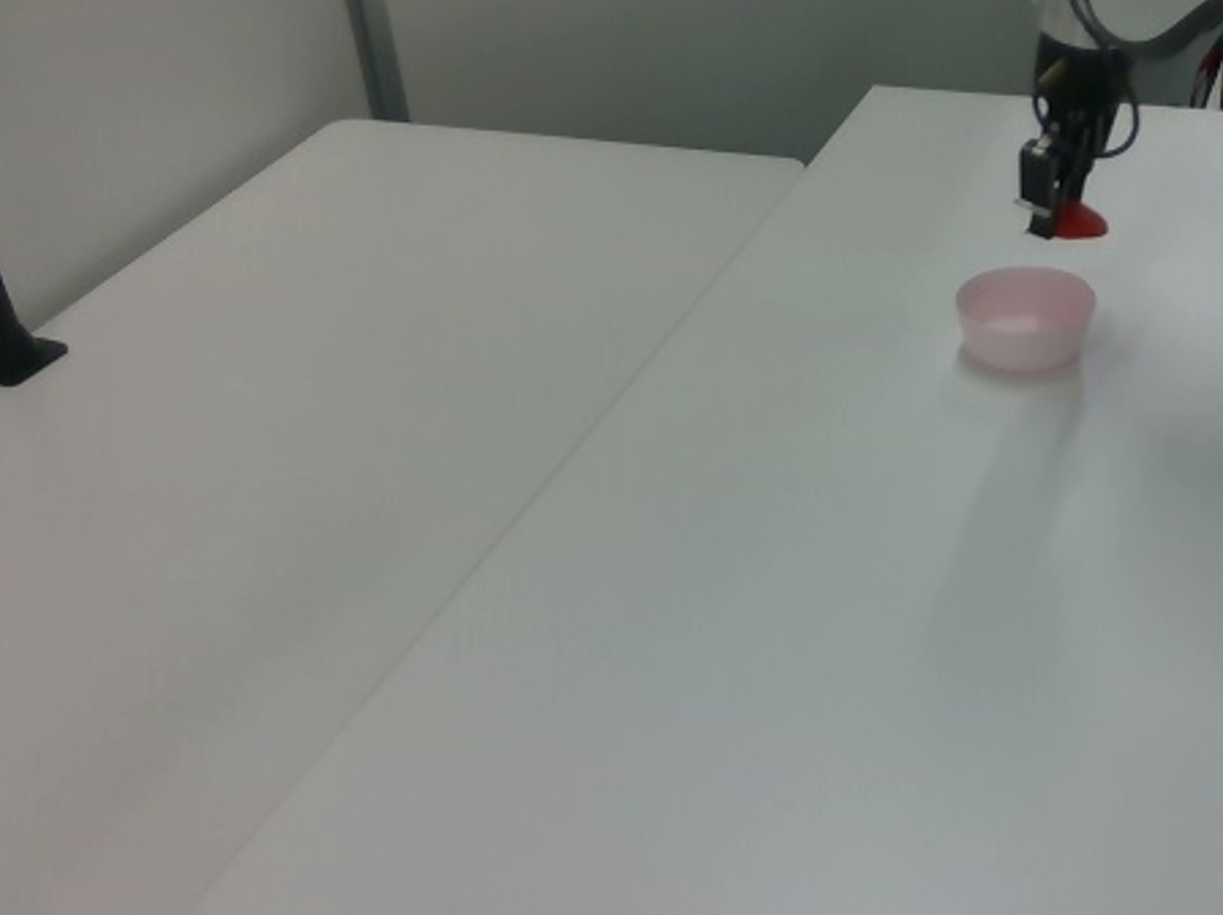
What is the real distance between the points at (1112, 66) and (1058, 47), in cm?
4.4
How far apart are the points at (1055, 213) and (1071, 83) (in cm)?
12.4
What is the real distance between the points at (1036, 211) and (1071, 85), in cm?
12.1
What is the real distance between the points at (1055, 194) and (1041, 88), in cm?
9.0
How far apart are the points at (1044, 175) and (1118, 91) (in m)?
0.083
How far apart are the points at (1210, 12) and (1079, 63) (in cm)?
19.1
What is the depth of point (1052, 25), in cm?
124.5
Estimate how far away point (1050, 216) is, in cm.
136.4
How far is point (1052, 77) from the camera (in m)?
1.277
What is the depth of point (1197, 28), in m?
1.086
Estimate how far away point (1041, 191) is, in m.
1.333
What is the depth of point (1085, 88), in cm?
127.0
